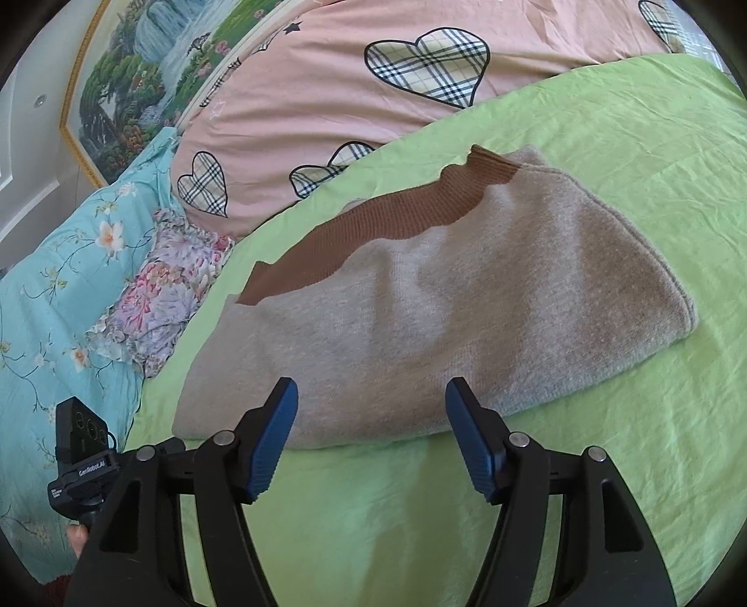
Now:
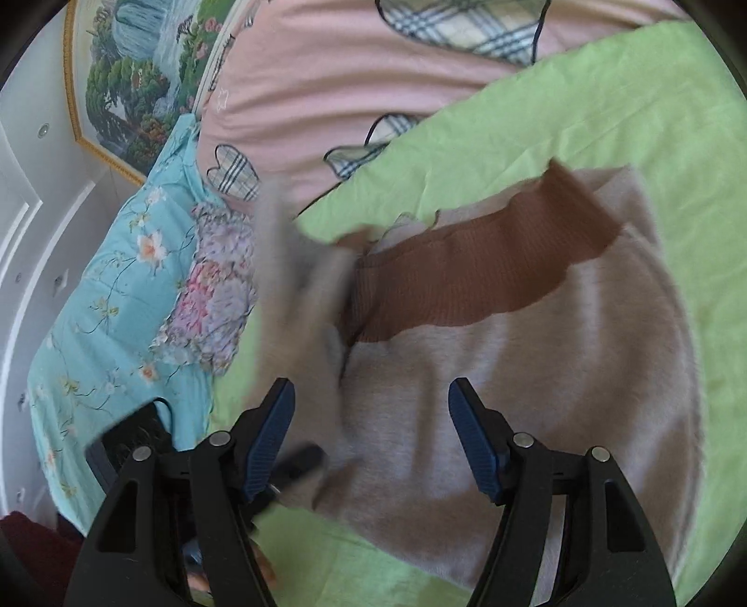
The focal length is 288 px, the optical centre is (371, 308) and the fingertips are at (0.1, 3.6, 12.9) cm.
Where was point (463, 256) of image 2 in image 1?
[407, 204]
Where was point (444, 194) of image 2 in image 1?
[392, 188]
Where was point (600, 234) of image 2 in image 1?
[507, 172]
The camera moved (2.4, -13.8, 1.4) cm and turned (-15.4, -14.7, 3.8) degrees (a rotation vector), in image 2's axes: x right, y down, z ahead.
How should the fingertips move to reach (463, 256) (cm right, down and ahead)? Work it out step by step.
In image 1: (407, 204)
Lens distortion: small
With the camera's turn undone = (407, 204) rotated by (15.4, 14.7, -3.8) degrees = (487, 86)
Disparity in y = 86 - 256 = -170 px
Pixels from centre = 86 - 308 = -222 px
Depth = (focal length * move down - pixels from centre * move ahead) / disparity = (288 * (-13.8) - (-222) * 1.4) / (-170) = (-3974.4 - (-310.8)) / (-170) = -3663.6 / (-170) = 21.6 cm
Right of the camera ≈ 7.2 cm
Down from the camera ≈ -4.1 cm
Offset = (right, down, depth) - fingertips = (7.2, -4.1, 21.6) - (0.1, 3.6, 12.9) = (7.1, -7.7, 8.7) cm
Would the fingertips close on that exact spot? no
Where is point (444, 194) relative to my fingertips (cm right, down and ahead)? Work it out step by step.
In image 1: (392, 188)
Lens distortion: small
With the camera's turn undone = (392, 188) rotated by (15.4, 14.7, -3.8) degrees = (468, 67)
Disparity in y = 67 - 194 = -127 px
Pixels from centre = 67 - 308 = -241 px
Depth = (focal length * move down - pixels from centre * move ahead) / disparity = (288 * (-13.8) - (-241) * 1.4) / (-127) = (-3974.4 - (-337.4)) / (-127) = -3637 / (-127) = 28.6 cm
Right of the camera ≈ 7.9 cm
Down from the camera ≈ -12.2 cm
Offset = (right, down, depth) - fingertips = (7.9, -12.2, 28.6) - (0.1, 3.6, 12.9) = (7.8, -15.8, 15.7) cm
Would the fingertips close on that exact spot? no
